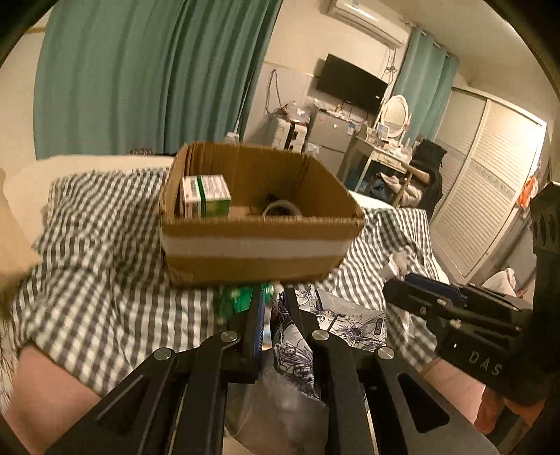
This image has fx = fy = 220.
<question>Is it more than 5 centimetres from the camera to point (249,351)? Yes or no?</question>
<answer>Yes.</answer>
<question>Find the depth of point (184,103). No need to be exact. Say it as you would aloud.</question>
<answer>One hundred seventy-one centimetres.</answer>
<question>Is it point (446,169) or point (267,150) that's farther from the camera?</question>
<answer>Point (446,169).</answer>
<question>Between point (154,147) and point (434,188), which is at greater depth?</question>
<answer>Point (154,147).</answer>
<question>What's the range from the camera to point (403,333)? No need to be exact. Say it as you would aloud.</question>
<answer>Twenty-nine centimetres.</answer>
